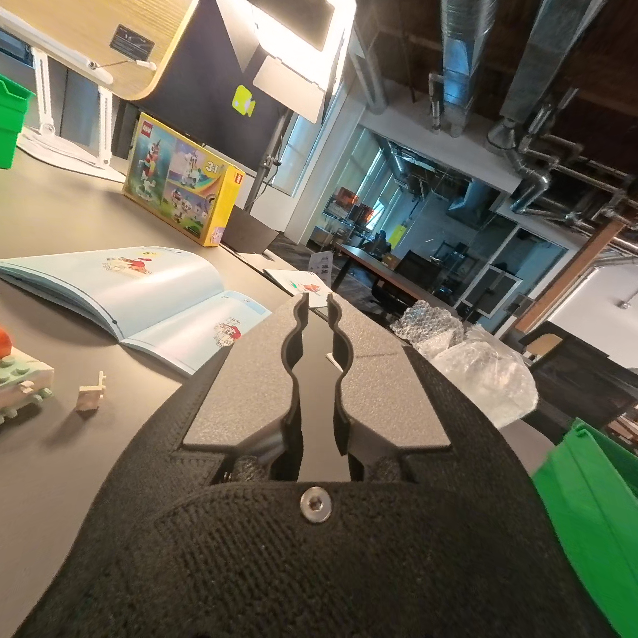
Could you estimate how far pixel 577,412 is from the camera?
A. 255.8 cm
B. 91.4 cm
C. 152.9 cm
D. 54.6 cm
C
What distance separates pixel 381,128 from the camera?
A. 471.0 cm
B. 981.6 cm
A
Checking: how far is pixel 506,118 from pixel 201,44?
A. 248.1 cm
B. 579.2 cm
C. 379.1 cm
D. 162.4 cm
C
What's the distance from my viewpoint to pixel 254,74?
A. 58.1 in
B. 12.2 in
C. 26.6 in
C
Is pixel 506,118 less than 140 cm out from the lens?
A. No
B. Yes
A
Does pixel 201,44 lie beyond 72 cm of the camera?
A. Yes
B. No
A
